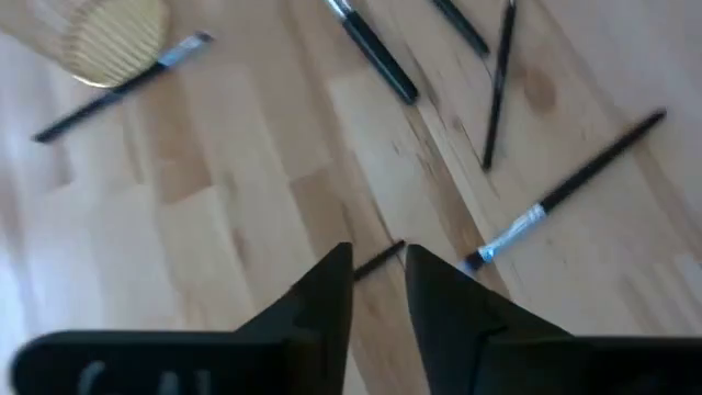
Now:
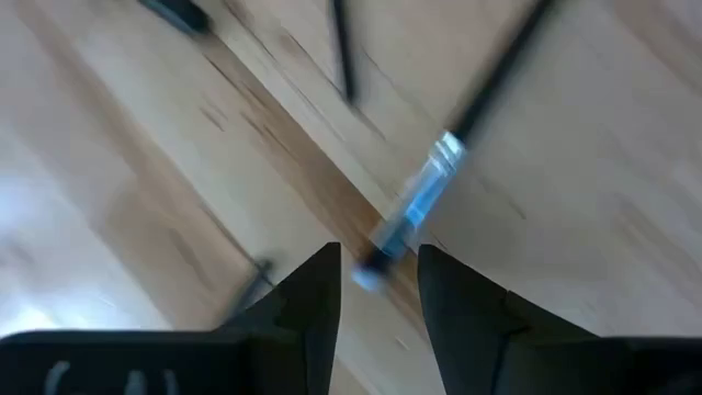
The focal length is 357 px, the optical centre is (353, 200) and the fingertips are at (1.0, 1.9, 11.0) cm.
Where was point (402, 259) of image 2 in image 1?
[485, 266]
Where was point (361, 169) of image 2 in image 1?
[478, 208]
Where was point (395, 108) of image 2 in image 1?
[509, 181]
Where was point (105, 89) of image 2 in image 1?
[334, 111]
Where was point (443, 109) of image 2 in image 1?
[539, 190]
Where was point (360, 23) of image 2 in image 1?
[503, 130]
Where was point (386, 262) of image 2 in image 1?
[478, 266]
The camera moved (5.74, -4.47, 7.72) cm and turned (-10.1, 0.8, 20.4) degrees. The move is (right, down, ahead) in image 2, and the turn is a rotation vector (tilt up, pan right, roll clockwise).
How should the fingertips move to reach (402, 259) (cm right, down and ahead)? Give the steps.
Match in image 1: (485, 266)
Lens distortion: small
With the camera's turn undone = (485, 266) rotated by (10.1, -0.8, -20.4) degrees = (482, 155)
Shift in y = 155 - 259 = -104 px
Pixels from centre = 155 - 200 = -45 px
Depth = (focal length * move down - pixels from centre * move ahead) / shift = (357 * (-4.47) - (-45) * 7.72) / (-104) = (-1595.79 - (-347.4)) / (-104) = -1248.39 / (-104) = 12.0 cm
Right of the camera = (x - centre x) * depth / focal length = (402 - 353) * 12.0 / 357 = 1.6 cm
Down from the camera = (y - centre y) * depth / focal length = (259 - 200) * 12.0 / 357 = 2.0 cm
From the fingertips = (right, down, depth) - fingertips = (1.6, 2.0, 12.0) - (1.0, 1.9, 11.0) = (0.6, 0.1, 1.0) cm
Would closing now pinch that exact spot? maybe
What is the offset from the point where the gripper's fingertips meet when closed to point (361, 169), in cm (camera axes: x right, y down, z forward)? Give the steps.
Match in image 1: (478, 208)
Lens distortion: small
With the camera's turn undone = (478, 208) rotated by (10.1, -0.8, -20.4) degrees = (459, 102)
Shift in x = 459 - 361 = 98 px
Pixels from centre = 459 - 353 = 106 px
Depth = (focal length * move right - pixels from centre * move ahead) / shift = (357 * 5.74 - 106 * 7.72) / 98 = (2049.18 - 818.32) / 98 = 1230.86 / 98 = 12.6 cm
Right of the camera = (x - centre x) * depth / focal length = (361 - 353) * 12.6 / 357 = 0.3 cm
Down from the camera = (y - centre y) * depth / focal length = (169 - 200) * 12.6 / 357 = -1.1 cm
From the fingertips = (right, down, depth) - fingertips = (0.3, -1.1, 12.6) - (1.0, 1.9, 11.0) = (-0.7, -3.0, 1.6) cm
Would closing now pinch that exact spot? no
